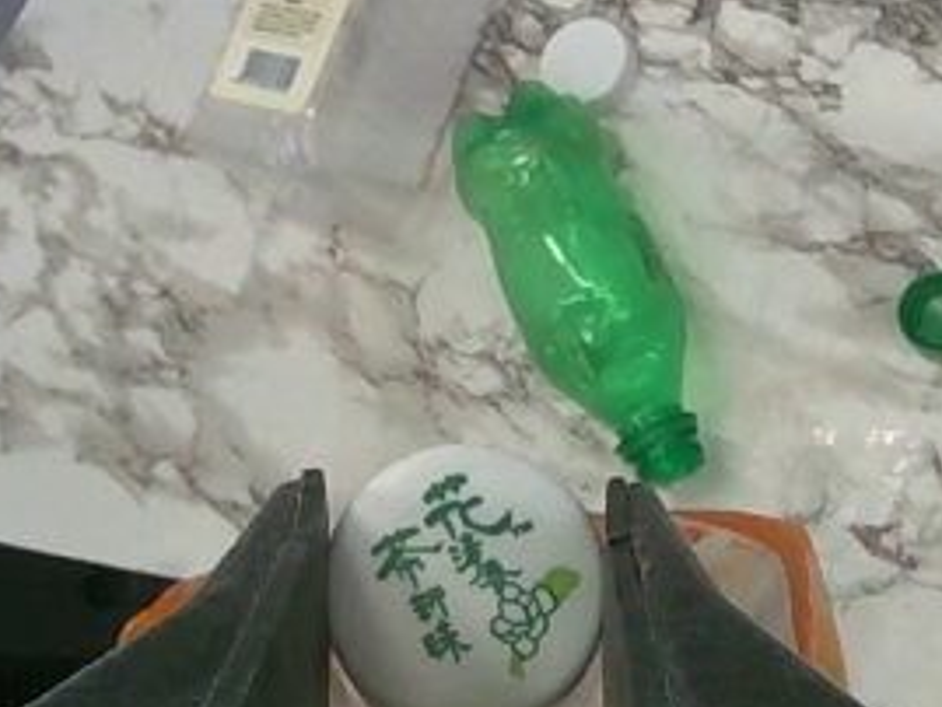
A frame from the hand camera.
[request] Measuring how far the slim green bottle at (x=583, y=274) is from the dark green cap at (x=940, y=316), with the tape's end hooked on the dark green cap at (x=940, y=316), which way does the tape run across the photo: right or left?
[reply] Left
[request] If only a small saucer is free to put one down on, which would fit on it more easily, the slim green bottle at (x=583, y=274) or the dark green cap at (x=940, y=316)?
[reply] The dark green cap
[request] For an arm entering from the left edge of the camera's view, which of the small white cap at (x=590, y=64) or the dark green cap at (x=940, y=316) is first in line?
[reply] The small white cap
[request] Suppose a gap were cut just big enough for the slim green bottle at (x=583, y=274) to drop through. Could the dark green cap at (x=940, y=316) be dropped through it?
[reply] Yes
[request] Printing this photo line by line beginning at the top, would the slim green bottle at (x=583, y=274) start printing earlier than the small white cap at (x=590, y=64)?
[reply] No
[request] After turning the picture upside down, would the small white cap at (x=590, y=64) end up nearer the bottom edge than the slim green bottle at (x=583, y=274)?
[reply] Yes
